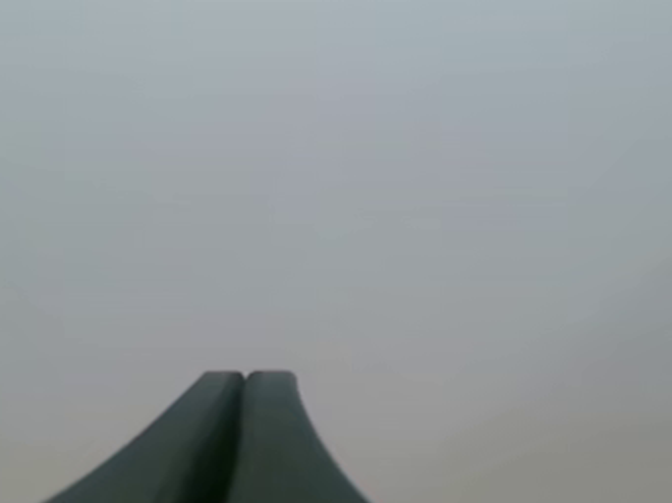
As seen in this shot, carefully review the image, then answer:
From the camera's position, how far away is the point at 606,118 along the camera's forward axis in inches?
17.62

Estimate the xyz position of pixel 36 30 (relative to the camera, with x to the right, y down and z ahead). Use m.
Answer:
(-0.175, -0.129, 0.438)

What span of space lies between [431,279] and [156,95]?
0.646 feet

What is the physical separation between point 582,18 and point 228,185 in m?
0.23

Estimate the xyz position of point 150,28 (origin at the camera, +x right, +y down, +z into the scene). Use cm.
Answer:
(-10.9, -13.1, 44.0)

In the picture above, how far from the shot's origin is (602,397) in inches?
18.53

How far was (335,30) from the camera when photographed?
1.449 ft

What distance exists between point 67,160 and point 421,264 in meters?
0.22

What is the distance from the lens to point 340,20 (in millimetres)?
441

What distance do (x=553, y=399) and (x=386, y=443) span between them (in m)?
0.10

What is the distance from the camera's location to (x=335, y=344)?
46.8 centimetres

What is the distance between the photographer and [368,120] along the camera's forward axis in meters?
0.45

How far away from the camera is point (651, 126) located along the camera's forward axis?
17.64 inches

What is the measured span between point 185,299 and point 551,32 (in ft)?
0.88

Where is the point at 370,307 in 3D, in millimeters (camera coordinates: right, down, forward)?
(21, 33, 464)

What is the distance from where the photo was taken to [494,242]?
0.46 meters

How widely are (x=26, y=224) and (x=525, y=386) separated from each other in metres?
0.32

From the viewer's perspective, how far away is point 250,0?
0.44 metres
